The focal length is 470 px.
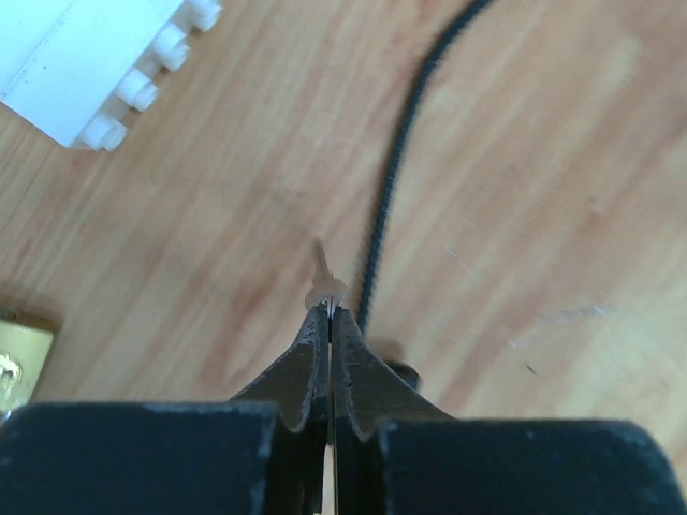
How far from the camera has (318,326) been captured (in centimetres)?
12.1

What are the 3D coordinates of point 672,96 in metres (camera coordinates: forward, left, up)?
(0.201, -0.142, 0.070)

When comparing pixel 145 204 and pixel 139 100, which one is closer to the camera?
pixel 139 100

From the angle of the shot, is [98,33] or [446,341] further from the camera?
[446,341]

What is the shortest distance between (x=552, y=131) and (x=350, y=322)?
126 millimetres

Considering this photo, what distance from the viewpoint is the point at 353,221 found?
0.18 m

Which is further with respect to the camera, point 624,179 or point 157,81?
point 624,179

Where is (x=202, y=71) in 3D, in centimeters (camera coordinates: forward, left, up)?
(15.3, 4.7, 6.2)

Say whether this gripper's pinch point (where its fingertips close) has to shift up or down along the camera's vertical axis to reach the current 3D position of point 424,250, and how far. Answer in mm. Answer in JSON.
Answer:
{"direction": "up", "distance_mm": 22}

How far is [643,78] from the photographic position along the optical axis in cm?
19.5

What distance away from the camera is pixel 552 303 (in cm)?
20.7

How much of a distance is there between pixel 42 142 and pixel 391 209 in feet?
0.40

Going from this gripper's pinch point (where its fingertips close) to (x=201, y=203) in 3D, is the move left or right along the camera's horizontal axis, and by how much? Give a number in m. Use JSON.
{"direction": "left", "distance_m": 0.046}

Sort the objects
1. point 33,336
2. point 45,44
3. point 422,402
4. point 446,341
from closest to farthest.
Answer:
point 422,402 < point 45,44 < point 33,336 < point 446,341

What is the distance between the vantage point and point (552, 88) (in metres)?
0.19

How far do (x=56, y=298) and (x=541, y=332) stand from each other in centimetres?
19.6

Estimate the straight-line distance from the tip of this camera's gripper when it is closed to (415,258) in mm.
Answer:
53

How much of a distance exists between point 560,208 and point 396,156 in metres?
0.08

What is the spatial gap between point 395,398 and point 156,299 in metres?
0.12

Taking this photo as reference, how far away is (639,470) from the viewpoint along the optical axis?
32 millimetres

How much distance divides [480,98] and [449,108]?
0.53 inches

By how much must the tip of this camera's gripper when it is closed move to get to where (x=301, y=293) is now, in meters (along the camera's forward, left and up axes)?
(0.029, 0.012, 0.005)

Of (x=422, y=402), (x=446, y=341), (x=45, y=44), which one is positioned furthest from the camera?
(x=446, y=341)

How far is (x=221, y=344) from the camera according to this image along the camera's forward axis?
0.572ft

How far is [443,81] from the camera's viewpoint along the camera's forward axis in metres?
0.17

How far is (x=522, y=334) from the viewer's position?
20.7cm

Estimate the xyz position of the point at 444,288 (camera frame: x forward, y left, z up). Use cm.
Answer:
(19.3, -4.2, -1.3)
